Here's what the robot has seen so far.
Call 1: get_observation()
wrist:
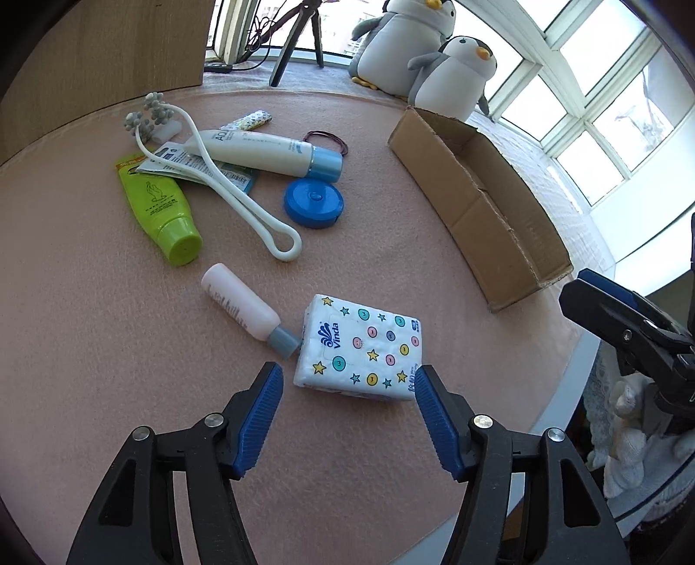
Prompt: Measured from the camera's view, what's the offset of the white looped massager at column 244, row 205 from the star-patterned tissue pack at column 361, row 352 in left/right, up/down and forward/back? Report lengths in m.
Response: 0.082 metres to the left, 0.097 metres up, 0.026 metres forward

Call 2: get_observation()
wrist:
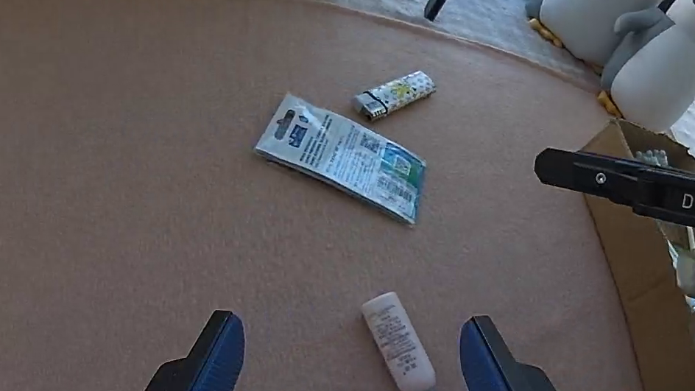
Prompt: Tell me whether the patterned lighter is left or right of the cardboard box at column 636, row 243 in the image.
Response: left

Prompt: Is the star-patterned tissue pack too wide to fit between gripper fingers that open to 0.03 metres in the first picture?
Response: yes

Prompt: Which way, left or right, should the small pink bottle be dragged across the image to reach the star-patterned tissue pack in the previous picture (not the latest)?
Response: right

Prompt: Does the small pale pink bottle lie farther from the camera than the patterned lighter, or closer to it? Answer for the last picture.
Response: closer

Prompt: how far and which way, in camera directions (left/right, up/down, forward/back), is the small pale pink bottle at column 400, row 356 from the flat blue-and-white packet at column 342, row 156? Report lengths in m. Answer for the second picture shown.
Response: 0.031 metres to the right, 0.107 metres down, 0.068 metres back

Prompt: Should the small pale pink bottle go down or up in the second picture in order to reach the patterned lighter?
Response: up

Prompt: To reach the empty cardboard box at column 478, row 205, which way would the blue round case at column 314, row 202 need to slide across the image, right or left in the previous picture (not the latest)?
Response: right

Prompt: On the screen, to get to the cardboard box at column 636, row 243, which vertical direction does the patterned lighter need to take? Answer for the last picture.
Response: down

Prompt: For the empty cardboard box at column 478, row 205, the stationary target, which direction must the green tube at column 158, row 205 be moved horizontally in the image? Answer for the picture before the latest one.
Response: right

